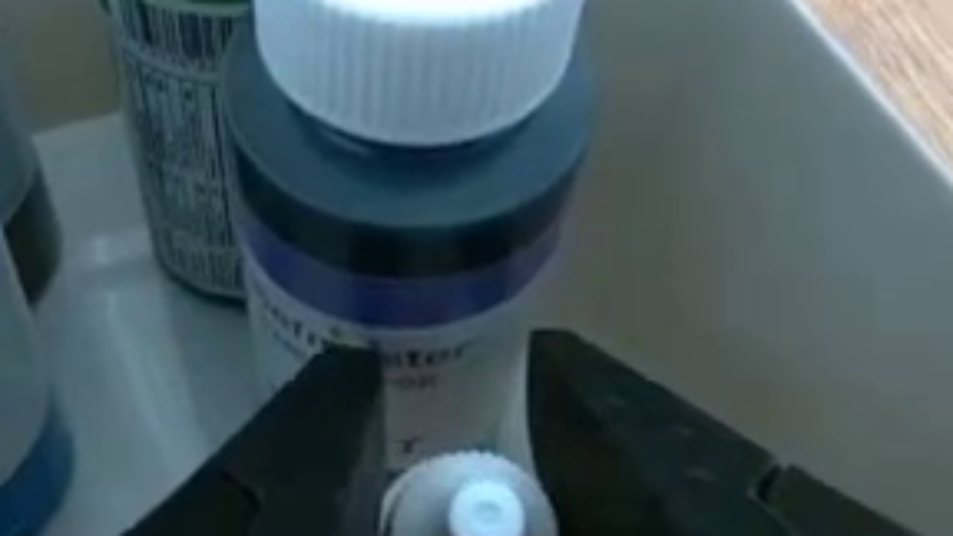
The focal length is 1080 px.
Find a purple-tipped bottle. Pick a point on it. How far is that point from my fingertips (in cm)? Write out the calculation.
Where the fingertips would meet: at (455, 369), depth ~ 10.9 cm
Purple-tipped bottle: at (402, 81), depth ~ 8.7 cm
Forward = object depth - fingertip depth = 8.7 - 10.9 = -2.2 cm
Right of the fingertips ~ -0.6 cm
Down from the fingertips ~ -2.7 cm
Straight-line distance = sqrt(forward**2 + right**2 + down**2) = sqrt((-2.2)**2 + (-0.6)**2 + (-2.7)**2) = 3.5 cm
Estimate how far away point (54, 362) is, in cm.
16.5
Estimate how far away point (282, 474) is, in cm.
7.3
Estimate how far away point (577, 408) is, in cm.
8.8
